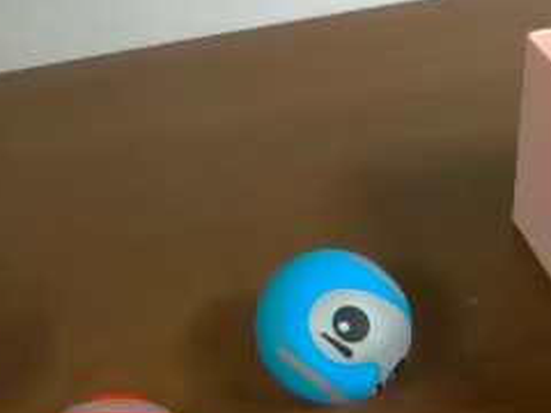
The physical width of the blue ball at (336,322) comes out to 6 cm.
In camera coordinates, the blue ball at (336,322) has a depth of 26 cm.
